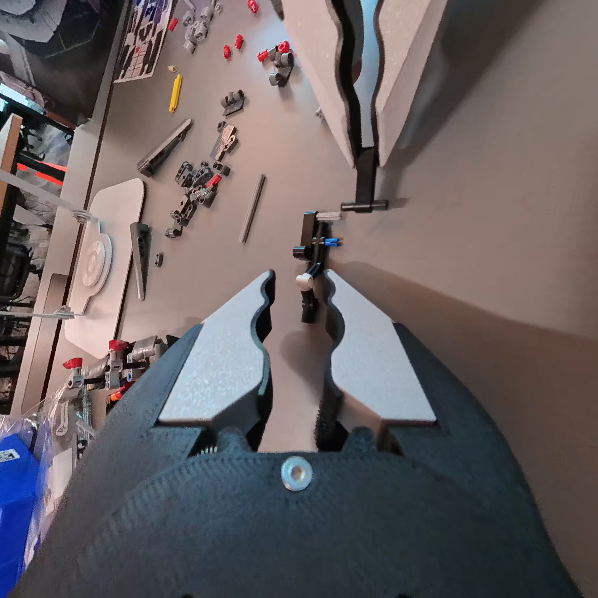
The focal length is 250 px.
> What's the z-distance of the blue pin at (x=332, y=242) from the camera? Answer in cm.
about 15 centimeters
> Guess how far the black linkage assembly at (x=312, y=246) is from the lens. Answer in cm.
about 16 centimeters
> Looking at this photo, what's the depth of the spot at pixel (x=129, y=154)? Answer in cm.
about 35 centimeters
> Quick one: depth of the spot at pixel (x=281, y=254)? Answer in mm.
about 177 millimeters
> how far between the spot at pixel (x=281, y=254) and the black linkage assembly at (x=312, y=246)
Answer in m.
about 0.03 meters
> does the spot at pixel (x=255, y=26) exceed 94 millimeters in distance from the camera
yes
